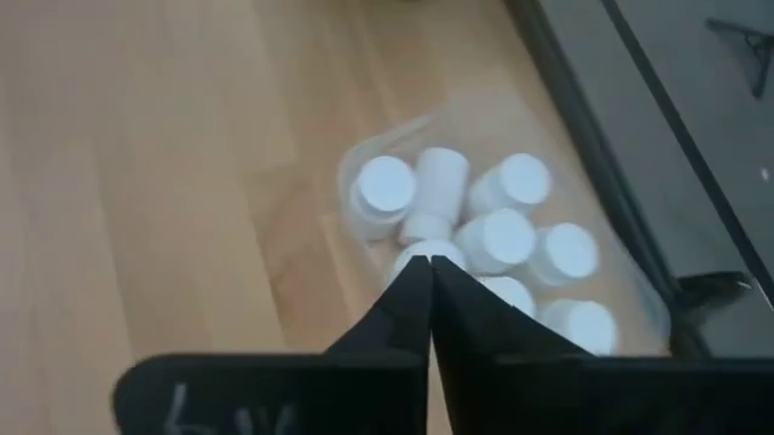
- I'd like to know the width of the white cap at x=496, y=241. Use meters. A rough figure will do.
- 0.05 meters
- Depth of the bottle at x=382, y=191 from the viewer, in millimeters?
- 237 millimeters
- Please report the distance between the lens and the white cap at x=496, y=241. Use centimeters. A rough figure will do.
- 24 centimeters
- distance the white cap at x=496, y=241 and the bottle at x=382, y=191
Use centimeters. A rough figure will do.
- 8 centimeters
